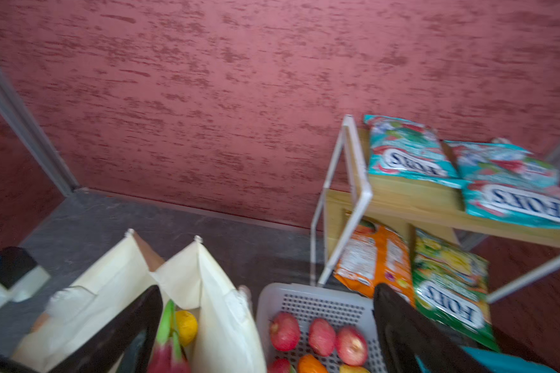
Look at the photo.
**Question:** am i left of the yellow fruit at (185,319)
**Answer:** nope

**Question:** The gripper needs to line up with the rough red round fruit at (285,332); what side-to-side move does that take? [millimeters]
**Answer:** Something like 44 millimeters to the right.

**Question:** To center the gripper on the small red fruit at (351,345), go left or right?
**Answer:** Right!

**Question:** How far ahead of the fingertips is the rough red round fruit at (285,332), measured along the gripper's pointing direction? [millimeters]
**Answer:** 181 millimeters along the approach axis.

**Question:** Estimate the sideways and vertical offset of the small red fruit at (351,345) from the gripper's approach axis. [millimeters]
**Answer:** It's 171 millimeters to the right and 372 millimeters down.

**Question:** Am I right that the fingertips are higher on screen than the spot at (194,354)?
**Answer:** Yep.

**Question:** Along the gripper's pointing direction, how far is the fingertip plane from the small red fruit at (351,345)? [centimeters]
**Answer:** 16.8 centimeters or so.

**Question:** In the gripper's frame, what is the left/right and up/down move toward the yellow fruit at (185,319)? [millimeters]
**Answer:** The in-plane displacement from the gripper axis to the yellow fruit at (185,319) amounts to 145 millimeters to the left and 320 millimeters down.

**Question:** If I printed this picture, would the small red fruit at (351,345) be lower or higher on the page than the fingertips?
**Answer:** The small red fruit at (351,345) is lower in the picture.

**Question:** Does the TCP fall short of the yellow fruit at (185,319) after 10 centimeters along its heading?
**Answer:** yep

